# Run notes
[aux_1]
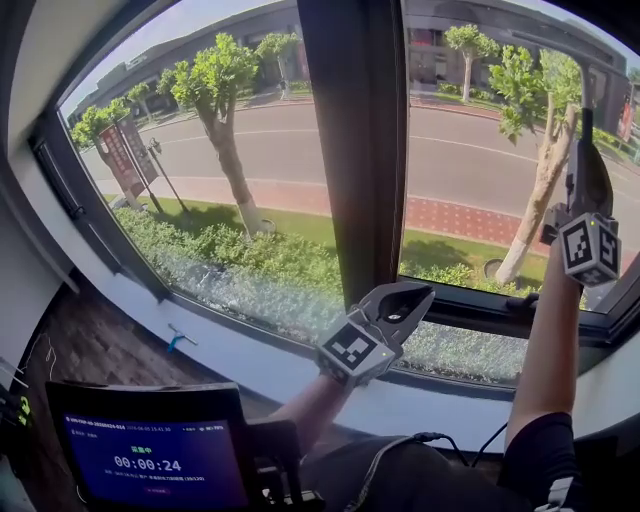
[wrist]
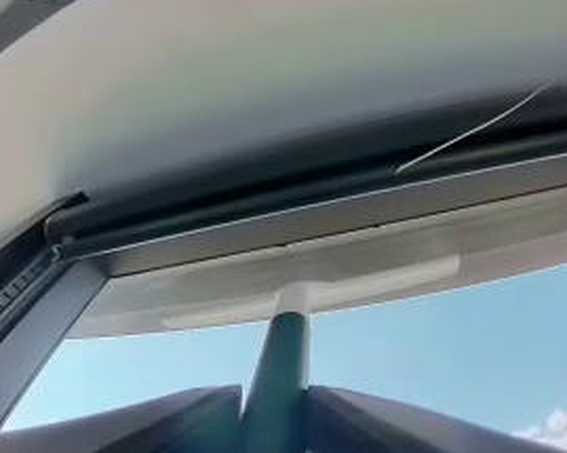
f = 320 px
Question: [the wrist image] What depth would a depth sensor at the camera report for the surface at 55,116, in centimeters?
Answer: 37.7

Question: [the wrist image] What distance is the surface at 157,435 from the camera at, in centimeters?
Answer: 6.7

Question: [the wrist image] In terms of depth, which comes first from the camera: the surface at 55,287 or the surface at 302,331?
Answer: surface at 302,331

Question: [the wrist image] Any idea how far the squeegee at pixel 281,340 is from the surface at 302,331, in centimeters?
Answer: 1.1

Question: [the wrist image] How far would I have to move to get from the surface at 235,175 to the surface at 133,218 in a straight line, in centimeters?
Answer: 11.6

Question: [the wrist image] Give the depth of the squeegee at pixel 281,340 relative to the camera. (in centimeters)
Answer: 13.0

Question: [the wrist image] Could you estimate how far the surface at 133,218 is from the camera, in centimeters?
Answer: 31.6

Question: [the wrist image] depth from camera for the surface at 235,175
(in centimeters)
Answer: 30.5

